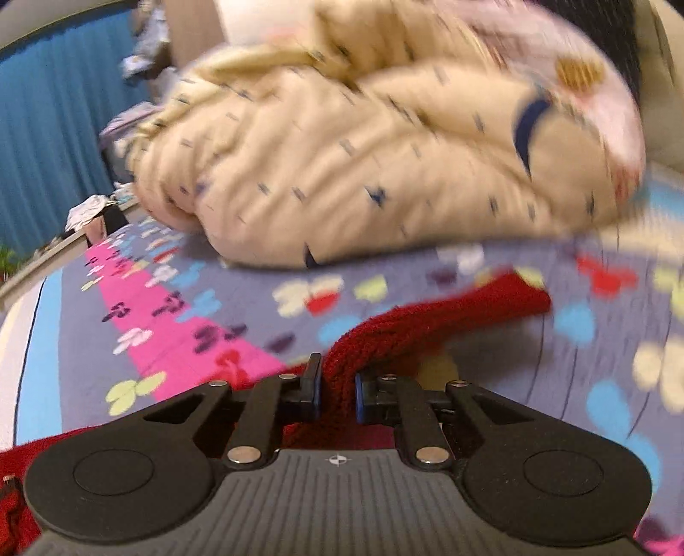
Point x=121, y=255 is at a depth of 76cm.
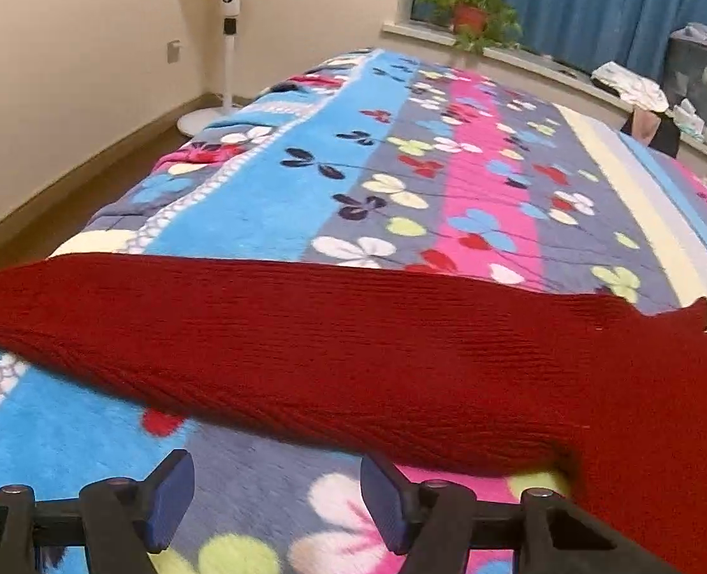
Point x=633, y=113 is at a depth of 163cm.
